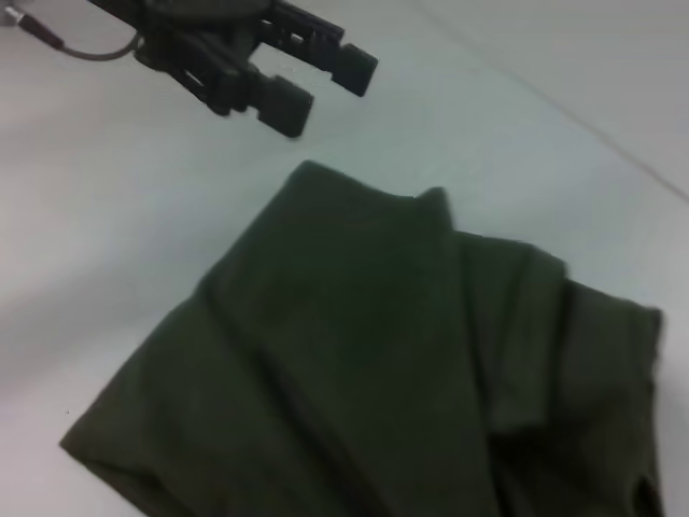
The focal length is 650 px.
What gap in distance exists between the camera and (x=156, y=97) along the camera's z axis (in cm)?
59.7

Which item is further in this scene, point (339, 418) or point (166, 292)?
point (166, 292)

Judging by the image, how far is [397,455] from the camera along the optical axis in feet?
1.066

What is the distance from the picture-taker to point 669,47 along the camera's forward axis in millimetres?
598

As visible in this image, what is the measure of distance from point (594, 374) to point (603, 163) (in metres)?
0.204

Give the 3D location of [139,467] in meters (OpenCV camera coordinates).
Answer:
(-0.108, 0.106, 0.335)

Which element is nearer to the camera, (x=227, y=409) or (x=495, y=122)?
(x=227, y=409)

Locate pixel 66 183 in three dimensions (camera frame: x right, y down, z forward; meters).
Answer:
(-0.224, -0.061, 0.516)

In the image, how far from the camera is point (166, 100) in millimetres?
593

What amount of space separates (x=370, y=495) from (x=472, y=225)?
0.212 m

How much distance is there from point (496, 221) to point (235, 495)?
0.834 ft

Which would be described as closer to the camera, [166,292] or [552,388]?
[552,388]

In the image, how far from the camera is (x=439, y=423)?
1.100 ft

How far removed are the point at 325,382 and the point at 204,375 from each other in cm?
6.9

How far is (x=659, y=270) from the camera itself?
41.8 centimetres

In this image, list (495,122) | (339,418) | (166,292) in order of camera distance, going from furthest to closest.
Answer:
(495,122) → (166,292) → (339,418)

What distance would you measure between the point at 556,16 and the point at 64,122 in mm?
477

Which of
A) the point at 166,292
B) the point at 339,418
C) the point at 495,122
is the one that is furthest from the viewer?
the point at 495,122

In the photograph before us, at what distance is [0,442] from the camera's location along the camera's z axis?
36.4 centimetres

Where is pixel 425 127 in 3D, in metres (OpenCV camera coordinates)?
(0.061, -0.109, 0.537)

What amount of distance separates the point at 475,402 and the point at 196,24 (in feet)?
0.802

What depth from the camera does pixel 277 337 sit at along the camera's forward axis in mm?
374

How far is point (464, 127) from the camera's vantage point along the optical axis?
53.5 centimetres
